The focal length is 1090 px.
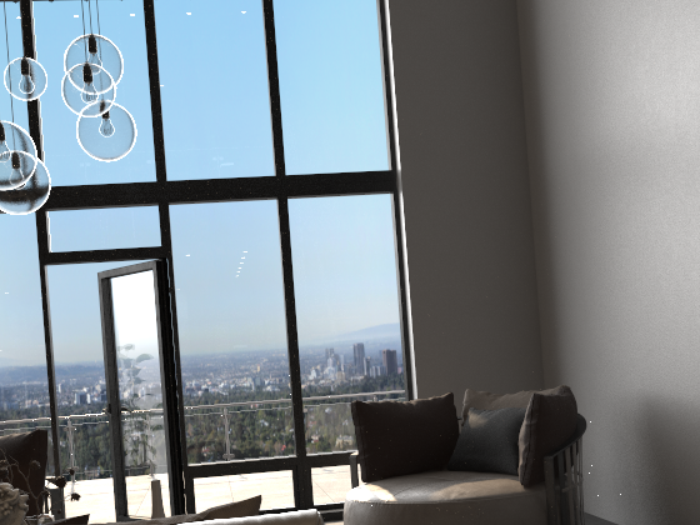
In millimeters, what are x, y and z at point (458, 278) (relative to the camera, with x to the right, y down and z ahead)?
(789, 119, 7999)

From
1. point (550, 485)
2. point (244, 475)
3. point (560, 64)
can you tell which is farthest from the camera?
point (244, 475)

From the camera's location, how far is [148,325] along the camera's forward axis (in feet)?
26.6

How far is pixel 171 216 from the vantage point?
8.04 meters

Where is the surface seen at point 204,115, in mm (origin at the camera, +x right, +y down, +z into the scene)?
(-1062, -1061, 8144)

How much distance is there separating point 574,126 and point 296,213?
85.2 inches

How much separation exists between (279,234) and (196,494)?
1.99 metres

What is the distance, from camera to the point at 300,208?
322 inches

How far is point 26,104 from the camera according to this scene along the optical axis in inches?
314

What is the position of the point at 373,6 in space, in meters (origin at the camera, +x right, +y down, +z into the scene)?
(0.17, -1.90, 8.39)

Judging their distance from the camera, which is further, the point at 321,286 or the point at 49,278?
the point at 49,278

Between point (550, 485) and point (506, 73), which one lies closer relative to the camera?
point (550, 485)

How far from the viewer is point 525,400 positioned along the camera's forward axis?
21.9 ft

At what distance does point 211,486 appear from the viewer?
7863 mm

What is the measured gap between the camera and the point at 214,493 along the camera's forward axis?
25.8ft

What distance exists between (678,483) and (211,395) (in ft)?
11.6

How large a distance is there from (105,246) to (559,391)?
3515 mm

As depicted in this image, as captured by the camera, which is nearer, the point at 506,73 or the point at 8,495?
the point at 8,495

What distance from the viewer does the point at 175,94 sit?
8133mm

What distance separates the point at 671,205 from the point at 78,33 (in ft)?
14.9

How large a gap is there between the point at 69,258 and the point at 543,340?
3.46 meters

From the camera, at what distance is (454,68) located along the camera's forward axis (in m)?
8.15

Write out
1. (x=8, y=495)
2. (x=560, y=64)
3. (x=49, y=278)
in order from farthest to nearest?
(x=49, y=278), (x=560, y=64), (x=8, y=495)
